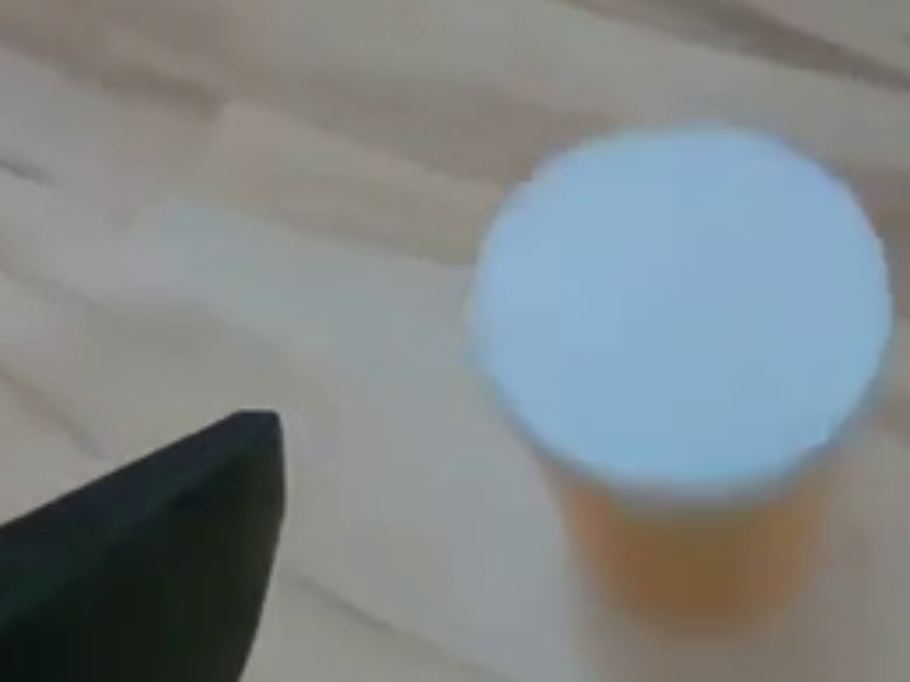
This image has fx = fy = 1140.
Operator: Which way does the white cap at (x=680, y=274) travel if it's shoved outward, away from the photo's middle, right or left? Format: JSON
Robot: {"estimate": "right"}
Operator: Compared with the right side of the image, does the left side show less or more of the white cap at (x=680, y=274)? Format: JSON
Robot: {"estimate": "less"}
